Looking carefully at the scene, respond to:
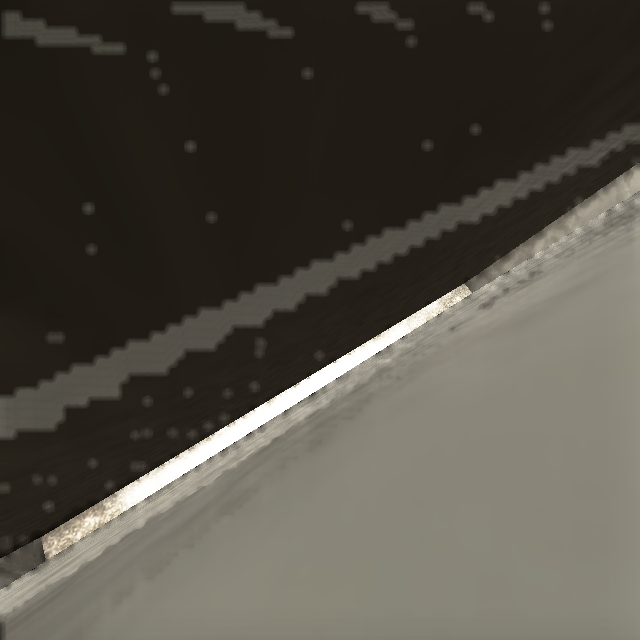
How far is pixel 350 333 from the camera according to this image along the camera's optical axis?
73.2 centimetres

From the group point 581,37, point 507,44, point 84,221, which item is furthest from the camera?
point 581,37

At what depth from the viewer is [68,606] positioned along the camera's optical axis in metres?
0.068

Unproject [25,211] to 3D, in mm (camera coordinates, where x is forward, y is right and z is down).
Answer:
(68, -85, -31)

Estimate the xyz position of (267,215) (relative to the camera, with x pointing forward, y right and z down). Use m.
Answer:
(0.120, -0.027, -0.053)

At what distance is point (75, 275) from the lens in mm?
93

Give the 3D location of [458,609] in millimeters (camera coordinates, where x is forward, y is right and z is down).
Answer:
(14, 8, 17)

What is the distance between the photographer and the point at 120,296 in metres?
0.114

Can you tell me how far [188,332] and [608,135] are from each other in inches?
24.16

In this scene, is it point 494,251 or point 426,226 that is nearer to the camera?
point 426,226

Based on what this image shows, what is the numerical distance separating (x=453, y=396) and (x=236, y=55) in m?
0.100

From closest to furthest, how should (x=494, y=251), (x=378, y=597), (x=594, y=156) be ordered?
(x=378, y=597), (x=594, y=156), (x=494, y=251)

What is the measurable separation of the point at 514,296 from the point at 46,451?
417 millimetres

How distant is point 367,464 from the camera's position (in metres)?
0.040

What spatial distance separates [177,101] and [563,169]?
0.559 metres

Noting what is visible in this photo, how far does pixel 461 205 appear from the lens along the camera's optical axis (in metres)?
0.265

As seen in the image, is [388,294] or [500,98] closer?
[500,98]

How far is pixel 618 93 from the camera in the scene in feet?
0.753

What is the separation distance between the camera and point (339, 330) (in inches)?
22.24

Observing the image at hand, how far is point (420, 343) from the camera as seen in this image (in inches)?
8.39

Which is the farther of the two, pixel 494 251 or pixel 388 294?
pixel 494 251

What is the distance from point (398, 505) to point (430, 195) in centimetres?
23.2

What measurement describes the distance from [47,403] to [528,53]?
35.0cm
